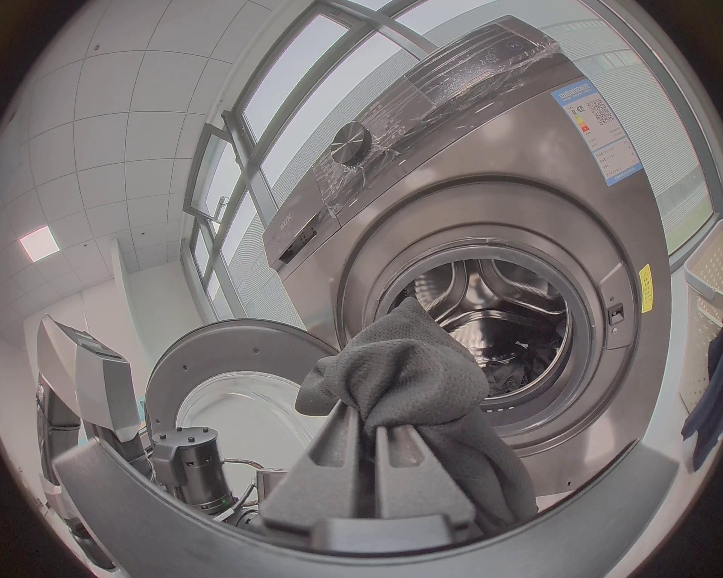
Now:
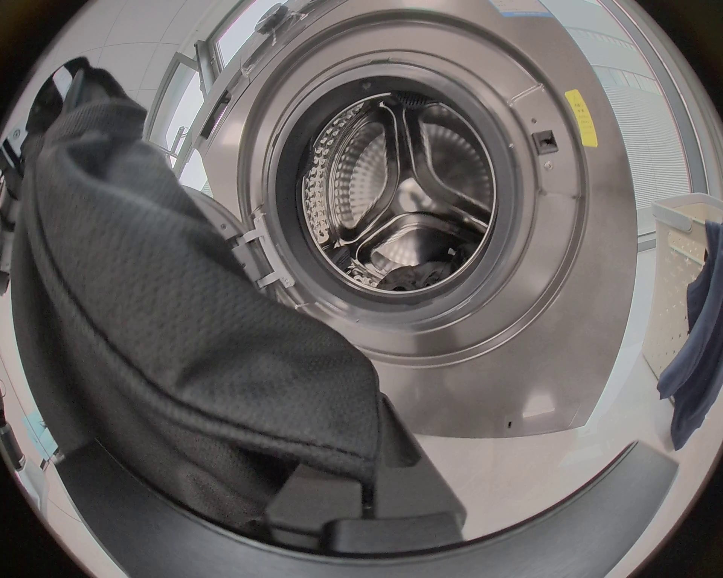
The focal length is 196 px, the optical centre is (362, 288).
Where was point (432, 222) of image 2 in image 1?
[497, 314]
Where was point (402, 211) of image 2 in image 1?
[469, 304]
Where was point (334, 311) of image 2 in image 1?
hidden
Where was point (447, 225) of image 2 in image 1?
[509, 315]
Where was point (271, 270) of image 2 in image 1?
hidden
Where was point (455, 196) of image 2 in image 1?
[517, 289]
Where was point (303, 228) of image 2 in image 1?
hidden
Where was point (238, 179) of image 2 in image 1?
[334, 313]
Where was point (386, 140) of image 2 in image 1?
hidden
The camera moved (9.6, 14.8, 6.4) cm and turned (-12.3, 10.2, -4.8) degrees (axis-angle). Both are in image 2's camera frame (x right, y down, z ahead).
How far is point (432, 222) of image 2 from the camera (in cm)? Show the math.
In image 1: (497, 314)
Lens distortion: too large to triangulate
Depth by eye ≈ 43.8 cm
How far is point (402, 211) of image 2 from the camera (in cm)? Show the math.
In image 1: (469, 304)
Lens distortion: too large to triangulate
Depth by eye ≈ 45.7 cm
